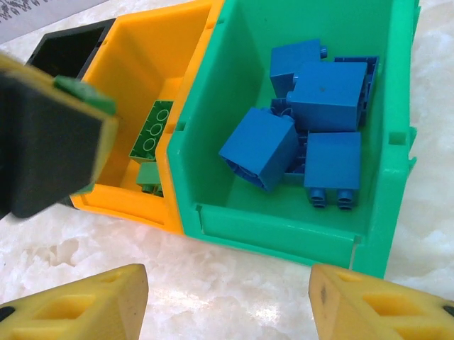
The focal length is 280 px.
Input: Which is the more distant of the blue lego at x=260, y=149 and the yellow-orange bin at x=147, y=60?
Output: The yellow-orange bin
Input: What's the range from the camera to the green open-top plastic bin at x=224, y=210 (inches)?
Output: 6.7 in
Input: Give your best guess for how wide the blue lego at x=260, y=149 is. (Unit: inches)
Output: 1.7 in
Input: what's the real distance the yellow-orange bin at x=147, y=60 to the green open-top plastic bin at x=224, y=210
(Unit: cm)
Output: 20.2 cm
